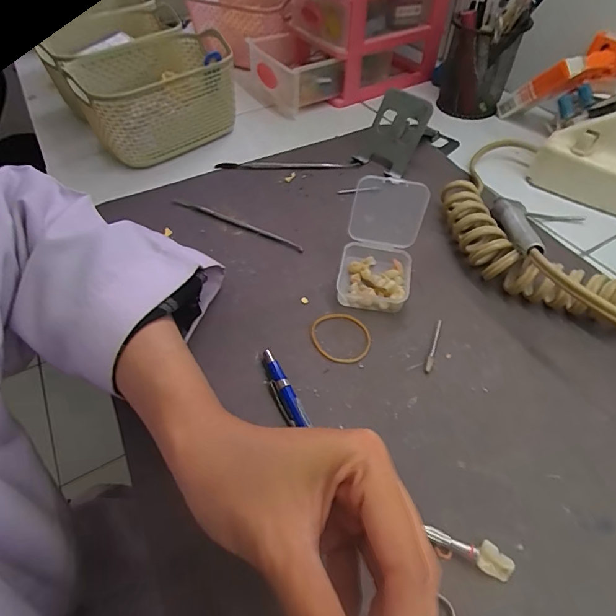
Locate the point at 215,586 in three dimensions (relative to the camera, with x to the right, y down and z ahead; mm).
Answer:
(-47, 142, 202)

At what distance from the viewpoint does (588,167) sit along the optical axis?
36.9 cm

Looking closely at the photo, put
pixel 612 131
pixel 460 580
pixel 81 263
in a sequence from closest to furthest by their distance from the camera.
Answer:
1. pixel 460 580
2. pixel 81 263
3. pixel 612 131

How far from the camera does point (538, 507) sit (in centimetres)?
22.4

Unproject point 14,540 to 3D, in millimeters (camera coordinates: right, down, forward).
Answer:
(-181, 143, 244)

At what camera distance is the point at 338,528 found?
171 millimetres

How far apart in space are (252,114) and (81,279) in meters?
0.370

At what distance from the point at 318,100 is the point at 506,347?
1.306ft

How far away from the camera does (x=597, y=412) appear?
10.21 inches

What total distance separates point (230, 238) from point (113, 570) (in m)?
0.324

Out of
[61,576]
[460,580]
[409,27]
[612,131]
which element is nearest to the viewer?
[460,580]

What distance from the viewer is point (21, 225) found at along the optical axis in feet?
0.803

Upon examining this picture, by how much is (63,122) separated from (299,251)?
413mm

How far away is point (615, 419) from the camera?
25.5 centimetres

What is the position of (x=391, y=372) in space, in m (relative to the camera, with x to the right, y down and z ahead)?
(0.059, 0.045, 0.280)

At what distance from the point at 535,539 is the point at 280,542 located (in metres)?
0.157

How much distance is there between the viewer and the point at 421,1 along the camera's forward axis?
49.3cm

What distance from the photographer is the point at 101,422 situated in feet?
3.720

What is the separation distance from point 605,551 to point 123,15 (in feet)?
2.392

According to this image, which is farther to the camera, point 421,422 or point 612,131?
point 612,131

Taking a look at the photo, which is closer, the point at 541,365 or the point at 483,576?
the point at 483,576

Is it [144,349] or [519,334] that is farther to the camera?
[519,334]

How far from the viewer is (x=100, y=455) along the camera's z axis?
1.134 m
